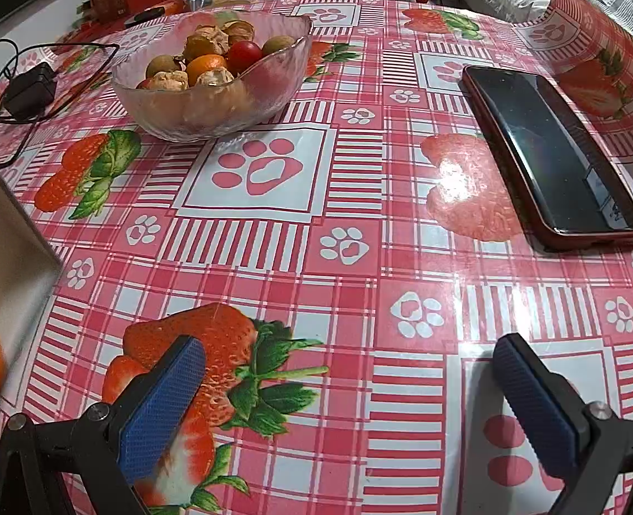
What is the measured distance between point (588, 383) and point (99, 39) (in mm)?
643

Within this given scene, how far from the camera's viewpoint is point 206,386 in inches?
4.36

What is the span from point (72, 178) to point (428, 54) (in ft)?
0.932

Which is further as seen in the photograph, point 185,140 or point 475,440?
point 185,140

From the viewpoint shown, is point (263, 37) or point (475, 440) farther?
point (263, 37)

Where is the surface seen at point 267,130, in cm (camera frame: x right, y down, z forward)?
(-2.9, -7.2, 18.5)

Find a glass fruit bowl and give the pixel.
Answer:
[215, 85]

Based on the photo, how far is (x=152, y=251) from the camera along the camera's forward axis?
0.144 metres

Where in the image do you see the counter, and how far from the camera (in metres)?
(356,263), 0.133 metres

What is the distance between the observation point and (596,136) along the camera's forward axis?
17.2 cm

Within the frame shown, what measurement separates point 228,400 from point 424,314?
0.251ft

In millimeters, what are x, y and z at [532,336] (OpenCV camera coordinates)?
(81, 31, 109)

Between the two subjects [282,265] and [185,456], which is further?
[282,265]

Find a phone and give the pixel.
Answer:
(556,157)

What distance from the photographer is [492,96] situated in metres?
0.180

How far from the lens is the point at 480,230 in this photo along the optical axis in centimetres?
13.7

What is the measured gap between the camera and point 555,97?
0.183 metres

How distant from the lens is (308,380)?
0.110m

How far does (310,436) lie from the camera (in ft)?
0.327

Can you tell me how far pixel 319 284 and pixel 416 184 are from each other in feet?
0.225
